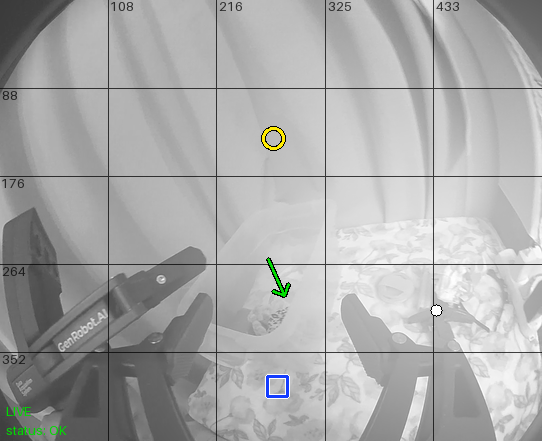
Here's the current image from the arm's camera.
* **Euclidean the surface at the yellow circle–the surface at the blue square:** 0.507 meters
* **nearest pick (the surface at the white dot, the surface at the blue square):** The surface at the white dot
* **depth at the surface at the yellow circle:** 0.446 meters
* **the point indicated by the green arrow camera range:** 0.465 meters
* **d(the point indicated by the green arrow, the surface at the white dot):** 0.325 meters
